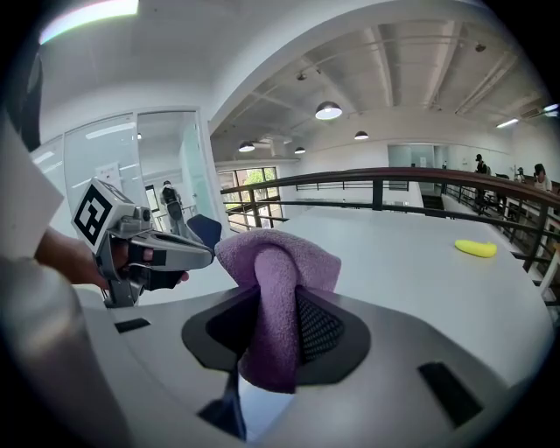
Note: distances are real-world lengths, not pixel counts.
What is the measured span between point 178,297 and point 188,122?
260.9 cm

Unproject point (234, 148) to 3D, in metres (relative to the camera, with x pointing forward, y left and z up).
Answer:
(4.794, 1.860, 2.954)

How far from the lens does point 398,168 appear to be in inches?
22.36

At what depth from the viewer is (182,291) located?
28.0 cm

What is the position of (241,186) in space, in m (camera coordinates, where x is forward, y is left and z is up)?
(1.714, 0.514, 0.464)

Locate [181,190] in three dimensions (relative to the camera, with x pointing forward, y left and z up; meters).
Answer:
(2.894, 2.533, 0.795)

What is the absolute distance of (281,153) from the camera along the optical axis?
4981 millimetres

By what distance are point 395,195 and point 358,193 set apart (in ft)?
5.70

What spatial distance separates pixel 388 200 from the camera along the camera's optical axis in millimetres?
4711

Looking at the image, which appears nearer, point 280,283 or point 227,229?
point 280,283

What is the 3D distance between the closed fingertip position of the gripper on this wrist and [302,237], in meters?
0.41

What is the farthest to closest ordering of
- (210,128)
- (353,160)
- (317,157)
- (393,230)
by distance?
1. (317,157)
2. (353,160)
3. (210,128)
4. (393,230)

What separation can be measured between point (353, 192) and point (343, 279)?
269.33 inches

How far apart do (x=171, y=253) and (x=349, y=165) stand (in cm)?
688.7

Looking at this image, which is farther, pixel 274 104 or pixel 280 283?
pixel 274 104

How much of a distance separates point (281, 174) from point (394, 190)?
5.87 m

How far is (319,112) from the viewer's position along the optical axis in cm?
203.6

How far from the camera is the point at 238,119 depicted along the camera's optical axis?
3920 mm

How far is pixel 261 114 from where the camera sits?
390.7cm

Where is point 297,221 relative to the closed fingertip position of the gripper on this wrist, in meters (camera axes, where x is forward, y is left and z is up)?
(0.567, -0.099, 0.050)

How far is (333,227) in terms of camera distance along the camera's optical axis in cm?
54.2

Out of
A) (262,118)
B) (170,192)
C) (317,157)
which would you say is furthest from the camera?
(317,157)

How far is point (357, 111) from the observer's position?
3988 mm

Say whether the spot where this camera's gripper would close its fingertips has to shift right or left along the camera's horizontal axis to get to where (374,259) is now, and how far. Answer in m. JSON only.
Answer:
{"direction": "right", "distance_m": 0.266}

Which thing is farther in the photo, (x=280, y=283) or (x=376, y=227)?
(x=376, y=227)

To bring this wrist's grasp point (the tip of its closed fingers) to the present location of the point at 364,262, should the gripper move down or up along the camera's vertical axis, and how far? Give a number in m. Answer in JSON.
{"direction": "down", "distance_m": 0.056}

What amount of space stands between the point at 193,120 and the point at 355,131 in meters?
6.13
